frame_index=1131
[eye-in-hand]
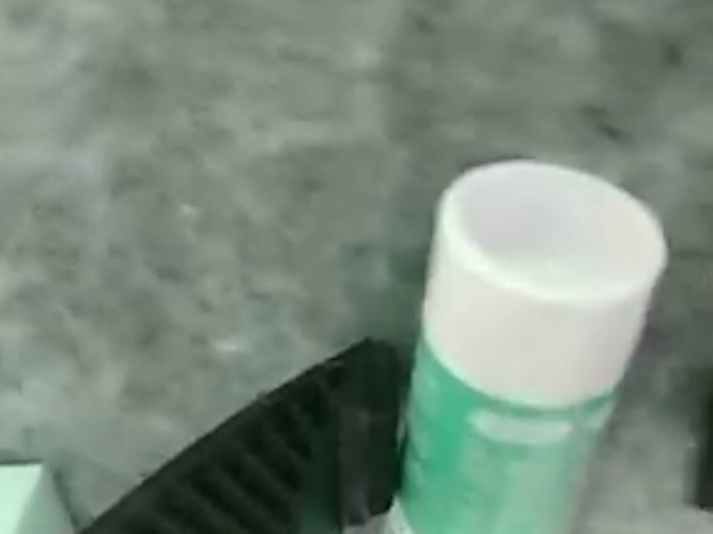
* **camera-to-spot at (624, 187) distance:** 4.1 inches.
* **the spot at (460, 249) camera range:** 3.6 inches.
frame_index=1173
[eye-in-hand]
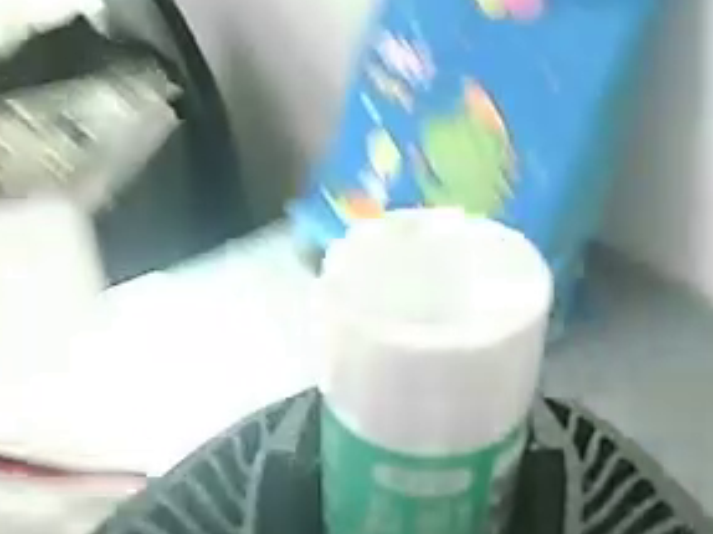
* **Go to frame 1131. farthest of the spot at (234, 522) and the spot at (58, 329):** The spot at (58, 329).
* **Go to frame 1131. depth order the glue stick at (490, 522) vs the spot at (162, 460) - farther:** The spot at (162, 460).
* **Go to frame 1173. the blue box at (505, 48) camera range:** 23.5 inches.
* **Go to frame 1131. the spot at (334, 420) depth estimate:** 4.3 inches.
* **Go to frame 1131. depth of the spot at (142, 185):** 4.3 inches.
